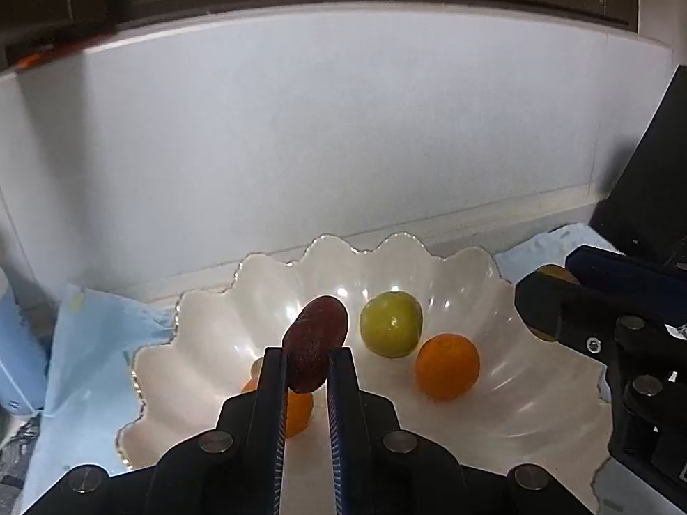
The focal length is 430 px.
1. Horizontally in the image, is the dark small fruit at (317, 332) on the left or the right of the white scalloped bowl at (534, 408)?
left
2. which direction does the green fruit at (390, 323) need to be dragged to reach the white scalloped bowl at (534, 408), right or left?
right
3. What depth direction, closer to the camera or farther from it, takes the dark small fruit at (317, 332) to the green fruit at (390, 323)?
farther
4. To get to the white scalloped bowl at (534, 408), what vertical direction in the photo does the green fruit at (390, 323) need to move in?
down
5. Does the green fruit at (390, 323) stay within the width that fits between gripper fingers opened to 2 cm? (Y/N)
N
